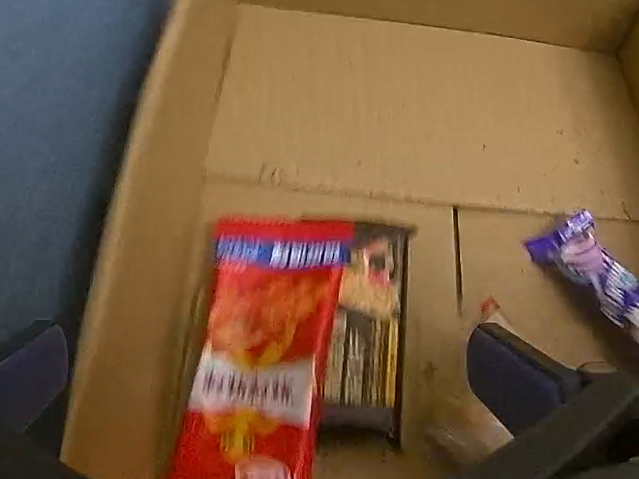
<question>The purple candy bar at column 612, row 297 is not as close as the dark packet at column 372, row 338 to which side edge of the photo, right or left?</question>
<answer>left</answer>
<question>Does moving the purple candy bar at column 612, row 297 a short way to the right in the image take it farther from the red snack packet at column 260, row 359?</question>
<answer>yes</answer>
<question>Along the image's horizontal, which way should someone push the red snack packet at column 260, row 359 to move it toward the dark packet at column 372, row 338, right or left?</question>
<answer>right</answer>
